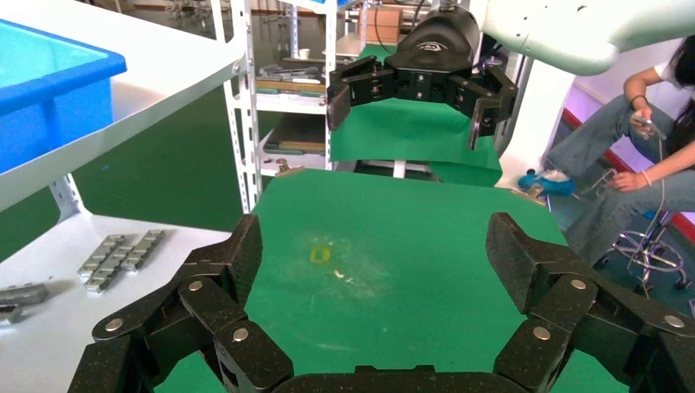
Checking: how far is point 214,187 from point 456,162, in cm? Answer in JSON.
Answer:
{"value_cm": 145.0}
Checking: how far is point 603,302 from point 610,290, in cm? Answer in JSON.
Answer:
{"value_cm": 0.5}
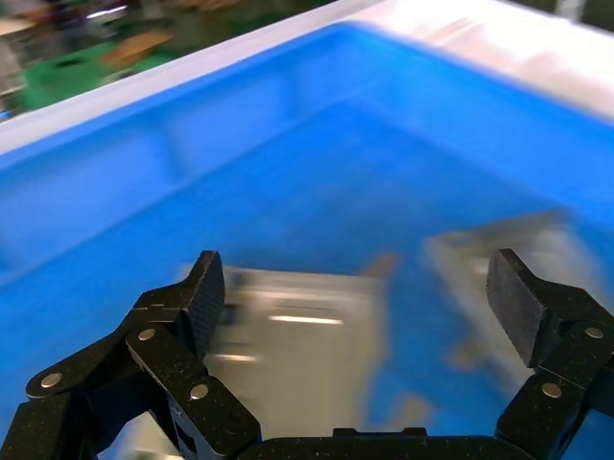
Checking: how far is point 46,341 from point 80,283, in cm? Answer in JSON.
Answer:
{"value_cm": 4.1}
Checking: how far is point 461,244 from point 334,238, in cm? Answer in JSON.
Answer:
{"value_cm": 8.5}
